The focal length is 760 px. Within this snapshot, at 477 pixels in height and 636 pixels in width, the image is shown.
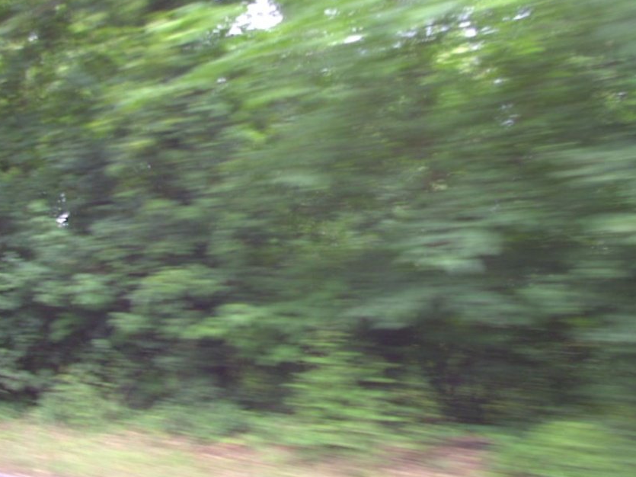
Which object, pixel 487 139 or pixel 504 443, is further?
pixel 487 139

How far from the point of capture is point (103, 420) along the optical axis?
8.32 m

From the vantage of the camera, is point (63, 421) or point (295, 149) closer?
point (295, 149)

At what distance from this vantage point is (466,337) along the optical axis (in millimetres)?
7261

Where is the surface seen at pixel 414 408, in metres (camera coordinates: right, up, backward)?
(0.99, -1.72, -8.05)

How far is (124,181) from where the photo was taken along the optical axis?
978 cm

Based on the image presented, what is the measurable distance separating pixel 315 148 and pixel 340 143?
356 millimetres

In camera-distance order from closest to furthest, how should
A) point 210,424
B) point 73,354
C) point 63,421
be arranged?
point 210,424 → point 63,421 → point 73,354

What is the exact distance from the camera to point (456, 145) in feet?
29.0

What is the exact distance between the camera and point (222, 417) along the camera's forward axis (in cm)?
795

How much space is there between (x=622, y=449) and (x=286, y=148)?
357cm

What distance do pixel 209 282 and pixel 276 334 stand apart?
3.08ft

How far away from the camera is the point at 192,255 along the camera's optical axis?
348 inches

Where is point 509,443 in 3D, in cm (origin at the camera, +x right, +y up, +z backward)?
(171, -181, -705)

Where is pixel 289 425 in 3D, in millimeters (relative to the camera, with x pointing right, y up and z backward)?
(-303, -1881, -7786)

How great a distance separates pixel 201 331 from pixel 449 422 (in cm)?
301

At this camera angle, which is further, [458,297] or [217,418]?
[217,418]

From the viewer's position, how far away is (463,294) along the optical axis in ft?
22.1

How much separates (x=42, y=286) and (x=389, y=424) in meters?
4.98

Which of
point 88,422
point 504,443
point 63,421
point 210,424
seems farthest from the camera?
point 63,421

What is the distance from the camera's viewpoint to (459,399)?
820 centimetres

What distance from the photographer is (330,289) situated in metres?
8.00

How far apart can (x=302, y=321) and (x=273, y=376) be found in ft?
6.79
